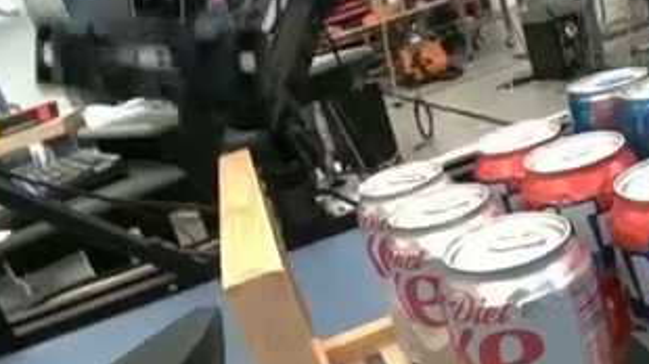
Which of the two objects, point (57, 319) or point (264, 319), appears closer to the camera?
point (264, 319)

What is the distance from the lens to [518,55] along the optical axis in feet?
17.16

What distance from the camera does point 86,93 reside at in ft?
1.92

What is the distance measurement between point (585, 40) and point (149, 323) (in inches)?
180.37

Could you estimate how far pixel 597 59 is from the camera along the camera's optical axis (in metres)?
4.64

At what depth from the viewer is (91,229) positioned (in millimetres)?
780

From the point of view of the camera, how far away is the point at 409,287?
0.33 metres

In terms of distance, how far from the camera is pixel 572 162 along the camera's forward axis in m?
0.35

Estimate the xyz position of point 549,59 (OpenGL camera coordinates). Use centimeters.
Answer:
(161.7, 87.1, -480.7)

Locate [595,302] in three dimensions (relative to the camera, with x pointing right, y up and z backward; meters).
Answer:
(0.110, -0.049, -0.263)

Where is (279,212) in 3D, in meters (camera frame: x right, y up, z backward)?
(-0.049, -0.036, -0.778)

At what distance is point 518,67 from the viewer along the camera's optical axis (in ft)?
16.52

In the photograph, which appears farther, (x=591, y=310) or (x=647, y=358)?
(x=591, y=310)

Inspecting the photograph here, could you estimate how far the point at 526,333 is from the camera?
253 mm

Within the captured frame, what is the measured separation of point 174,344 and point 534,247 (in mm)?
206

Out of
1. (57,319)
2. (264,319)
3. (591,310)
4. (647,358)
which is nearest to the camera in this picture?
(647,358)

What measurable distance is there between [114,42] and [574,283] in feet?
1.51

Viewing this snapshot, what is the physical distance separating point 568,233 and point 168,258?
1.924 ft

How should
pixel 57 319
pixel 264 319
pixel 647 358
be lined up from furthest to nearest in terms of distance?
pixel 57 319, pixel 264 319, pixel 647 358

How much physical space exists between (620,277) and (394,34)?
514.2cm

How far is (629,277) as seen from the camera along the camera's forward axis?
288mm

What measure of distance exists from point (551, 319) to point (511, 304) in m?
0.02
